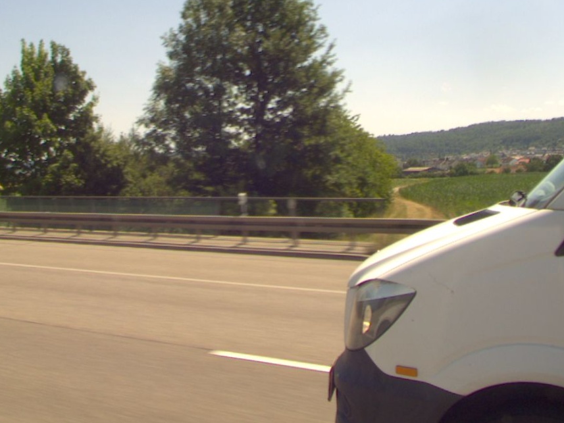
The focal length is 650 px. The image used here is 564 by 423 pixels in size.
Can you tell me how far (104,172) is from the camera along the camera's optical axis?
104 feet

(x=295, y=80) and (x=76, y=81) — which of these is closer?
(x=295, y=80)

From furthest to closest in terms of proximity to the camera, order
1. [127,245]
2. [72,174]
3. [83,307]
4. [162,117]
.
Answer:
[72,174] > [162,117] > [127,245] > [83,307]

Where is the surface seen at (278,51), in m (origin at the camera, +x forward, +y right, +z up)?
(25.84, -0.19, 6.16)

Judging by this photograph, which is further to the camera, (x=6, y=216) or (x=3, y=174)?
(x=3, y=174)

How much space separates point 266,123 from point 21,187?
12.4 m

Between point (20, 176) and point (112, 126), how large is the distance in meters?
7.62

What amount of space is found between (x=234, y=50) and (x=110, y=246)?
12.6m

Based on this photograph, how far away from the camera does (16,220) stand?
1832 cm

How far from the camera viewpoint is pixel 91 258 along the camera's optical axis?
13820 mm

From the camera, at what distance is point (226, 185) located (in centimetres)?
2773

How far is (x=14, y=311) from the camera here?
772cm

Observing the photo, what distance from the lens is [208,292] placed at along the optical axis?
375 inches

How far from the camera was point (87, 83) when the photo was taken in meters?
32.7

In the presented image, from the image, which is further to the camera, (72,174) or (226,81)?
(72,174)

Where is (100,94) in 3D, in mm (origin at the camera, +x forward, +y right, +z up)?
(33548, -9762, 6011)

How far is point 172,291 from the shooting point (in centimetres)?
957

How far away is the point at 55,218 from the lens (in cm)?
1772

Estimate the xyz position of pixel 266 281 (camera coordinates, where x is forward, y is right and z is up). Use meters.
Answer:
(10.72, -0.29, -1.10)

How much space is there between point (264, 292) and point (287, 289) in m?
0.46

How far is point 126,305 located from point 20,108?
26780mm

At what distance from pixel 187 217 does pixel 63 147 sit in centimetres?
2030

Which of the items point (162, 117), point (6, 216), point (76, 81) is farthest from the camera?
point (76, 81)
